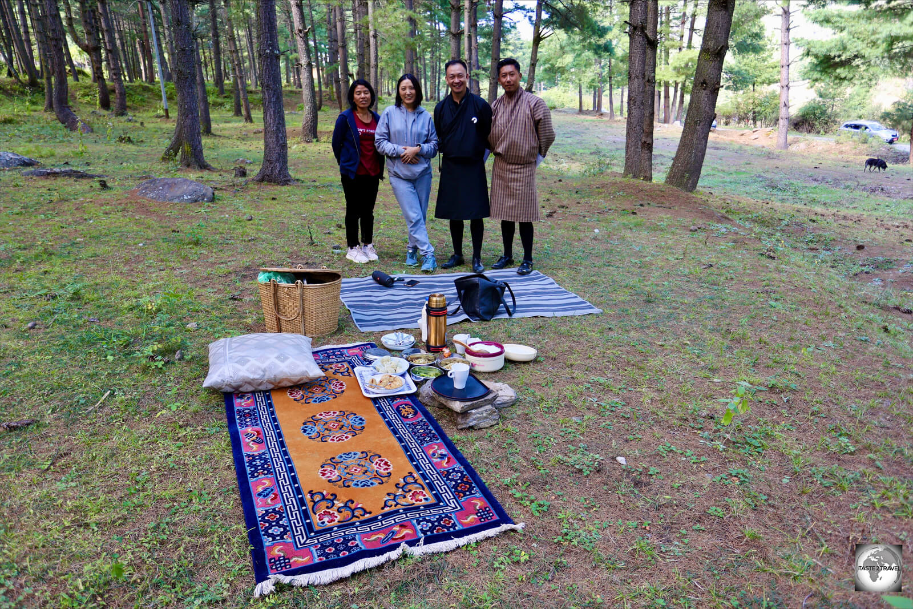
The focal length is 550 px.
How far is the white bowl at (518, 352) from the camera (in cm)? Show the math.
Edges: (504, 352), (537, 353)
Real size ≈ 22.8 cm
Apparent size = √((537 - 504)² + (353 - 352)²) = 33 px
Depth = focal length · real size / apparent size = 550 · 22.8 / 33 = 380.0 cm
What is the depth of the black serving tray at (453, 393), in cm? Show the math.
Edges: (432, 389), (489, 388)
Real size ≈ 33.1 cm
Apparent size = √((489 - 432)² + (389 - 388)²) = 57 px
Depth = focal length · real size / apparent size = 550 · 33.1 / 57 = 319.4 cm
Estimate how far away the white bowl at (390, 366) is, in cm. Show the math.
Edges: (371, 364), (409, 367)
Real size ≈ 24.9 cm
Apparent size = √((409 - 371)² + (367 - 364)²) = 38 px
Depth = focal length · real size / apparent size = 550 · 24.9 / 38 = 360.4 cm
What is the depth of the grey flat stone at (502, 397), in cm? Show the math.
Edges: (483, 381), (516, 400)
Real size ≈ 22.7 cm
Apparent size = √((516 - 483)² + (400 - 381)²) = 38 px
Depth = focal length · real size / apparent size = 550 · 22.7 / 38 = 328.6 cm
